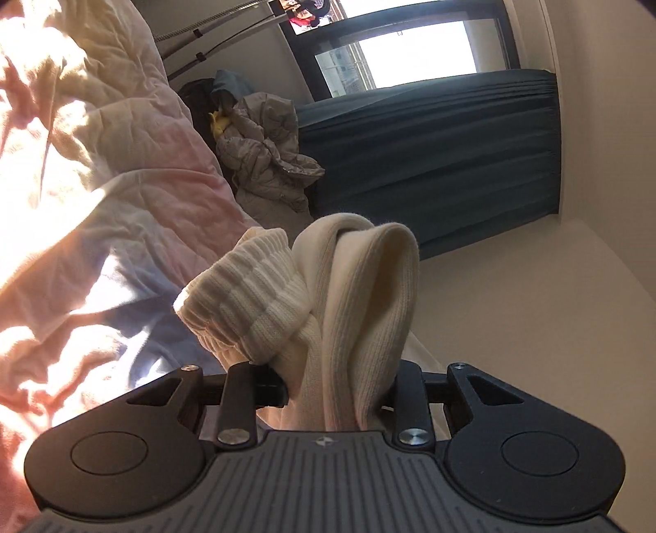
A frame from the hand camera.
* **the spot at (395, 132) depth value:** 149cm.
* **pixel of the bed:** (103, 185)
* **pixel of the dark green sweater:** Not in view.
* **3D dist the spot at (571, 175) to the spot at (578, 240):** 46cm.
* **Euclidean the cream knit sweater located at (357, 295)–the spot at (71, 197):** 29cm.
